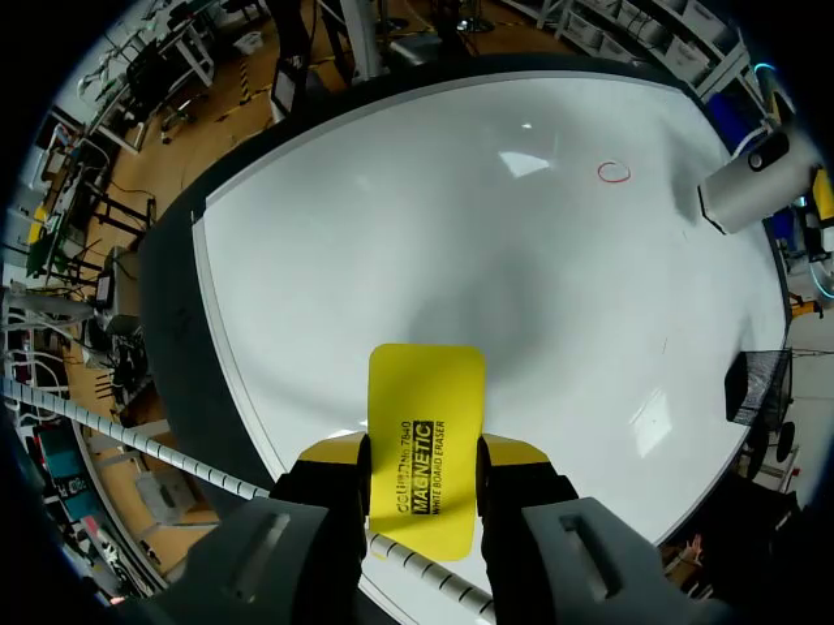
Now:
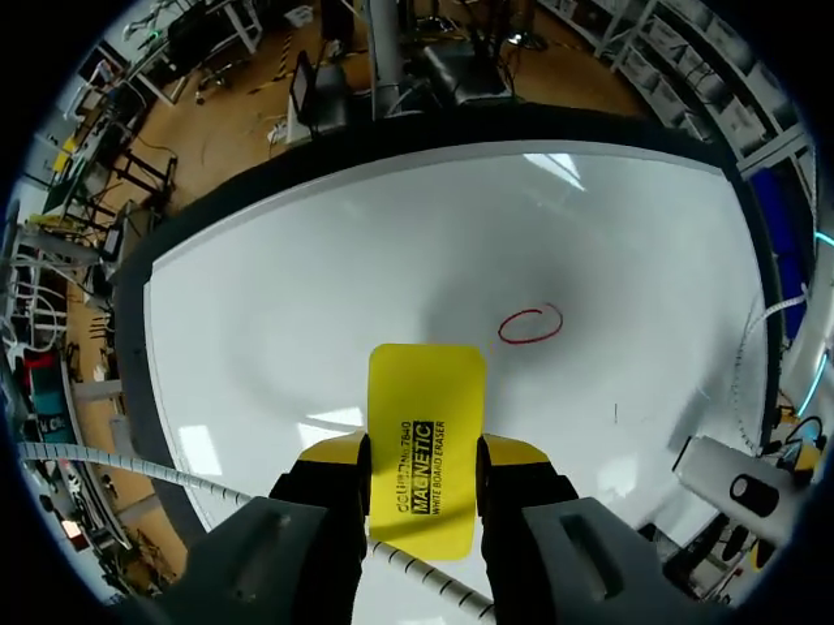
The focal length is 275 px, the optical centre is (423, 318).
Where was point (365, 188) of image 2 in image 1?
[463, 92]
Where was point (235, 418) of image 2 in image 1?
[373, 306]
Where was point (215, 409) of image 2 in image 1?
[336, 309]
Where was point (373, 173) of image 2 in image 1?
[464, 85]
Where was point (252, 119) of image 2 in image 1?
[226, 142]
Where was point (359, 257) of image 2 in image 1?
[482, 130]
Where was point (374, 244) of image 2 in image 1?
[490, 123]
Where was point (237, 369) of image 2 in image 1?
[373, 242]
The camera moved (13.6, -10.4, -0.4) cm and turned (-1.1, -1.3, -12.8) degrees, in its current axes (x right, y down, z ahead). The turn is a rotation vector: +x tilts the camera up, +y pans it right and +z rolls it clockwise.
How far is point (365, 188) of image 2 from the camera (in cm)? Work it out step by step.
In image 1: (463, 92)
Lens distortion: too large to triangulate
Depth ≈ 19.5 cm
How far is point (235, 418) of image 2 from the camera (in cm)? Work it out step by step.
In image 1: (373, 306)
Lens distortion: too large to triangulate
Depth ≈ 18.4 cm
